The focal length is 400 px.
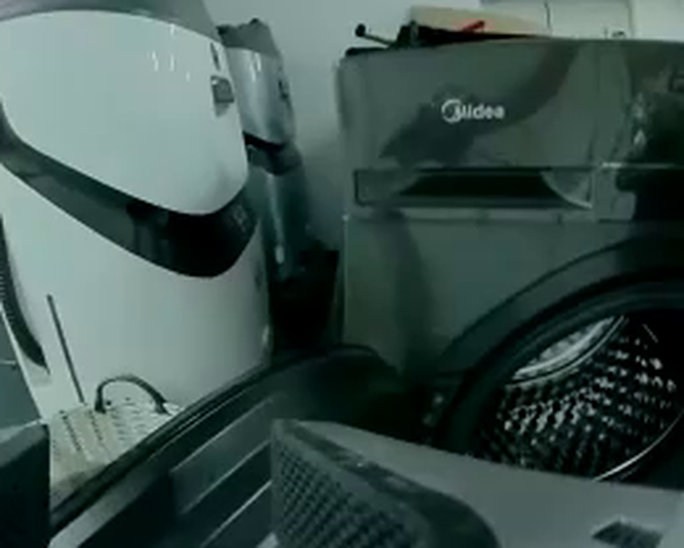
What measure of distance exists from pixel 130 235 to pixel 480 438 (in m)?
0.497

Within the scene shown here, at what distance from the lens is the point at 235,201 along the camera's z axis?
0.671m

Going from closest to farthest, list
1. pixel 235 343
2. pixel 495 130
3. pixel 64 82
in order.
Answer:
pixel 495 130 < pixel 64 82 < pixel 235 343

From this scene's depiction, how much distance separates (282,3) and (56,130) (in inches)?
59.15

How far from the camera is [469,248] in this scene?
0.356 meters

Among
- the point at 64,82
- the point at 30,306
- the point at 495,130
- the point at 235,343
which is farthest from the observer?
the point at 235,343

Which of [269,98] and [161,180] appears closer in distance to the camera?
[161,180]

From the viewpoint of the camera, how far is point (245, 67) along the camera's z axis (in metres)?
1.156

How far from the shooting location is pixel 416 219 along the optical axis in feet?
1.163

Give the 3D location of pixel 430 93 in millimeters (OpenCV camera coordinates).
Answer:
(75, -136, 312)

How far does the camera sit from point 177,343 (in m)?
0.571

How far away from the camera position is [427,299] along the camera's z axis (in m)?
0.382

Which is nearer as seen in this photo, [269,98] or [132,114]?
[132,114]

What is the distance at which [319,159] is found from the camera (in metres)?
1.695

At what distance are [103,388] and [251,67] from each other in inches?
41.83

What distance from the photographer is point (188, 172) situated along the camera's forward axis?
54.6 centimetres

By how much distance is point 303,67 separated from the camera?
1679 millimetres

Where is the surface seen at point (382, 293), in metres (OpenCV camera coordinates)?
(0.037, 0.018, 0.390)

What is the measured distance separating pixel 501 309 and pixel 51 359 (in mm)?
630

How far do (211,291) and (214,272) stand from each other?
31mm

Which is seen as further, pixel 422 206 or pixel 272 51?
pixel 272 51

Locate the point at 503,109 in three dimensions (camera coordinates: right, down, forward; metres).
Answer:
(0.128, -0.118, 0.306)

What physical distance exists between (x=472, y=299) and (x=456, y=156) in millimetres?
123
